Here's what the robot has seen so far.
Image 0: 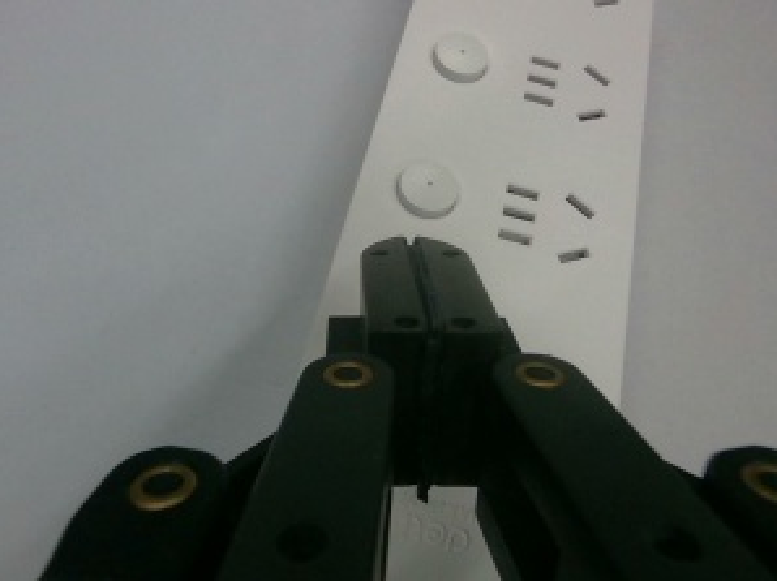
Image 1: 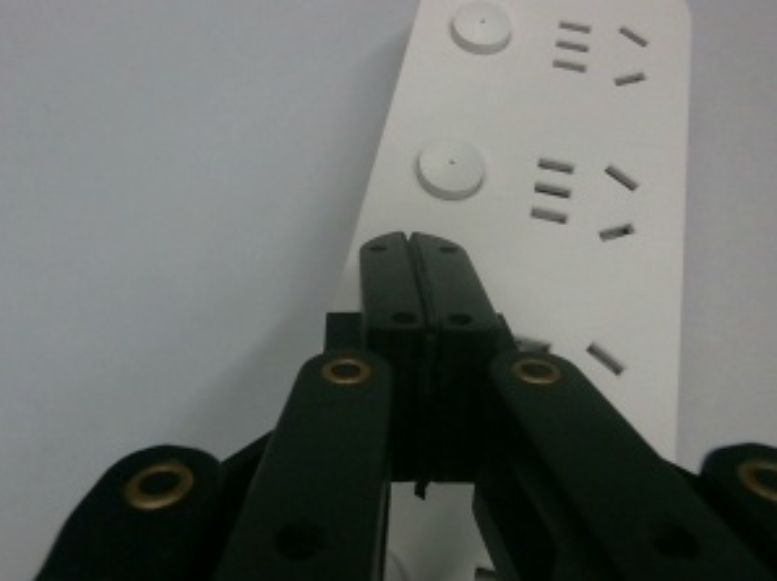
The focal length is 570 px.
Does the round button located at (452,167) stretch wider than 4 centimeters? no
